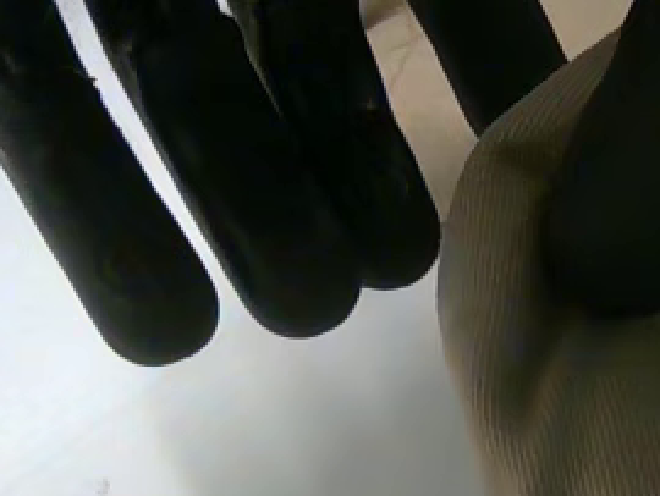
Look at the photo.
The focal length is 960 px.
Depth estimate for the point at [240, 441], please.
About 21.4 cm.

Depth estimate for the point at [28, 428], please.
About 25.8 cm.

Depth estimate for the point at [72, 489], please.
About 22.9 cm.

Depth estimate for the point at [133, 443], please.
About 23.2 cm.

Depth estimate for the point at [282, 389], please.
About 22.1 cm.

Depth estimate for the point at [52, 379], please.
About 27.1 cm.

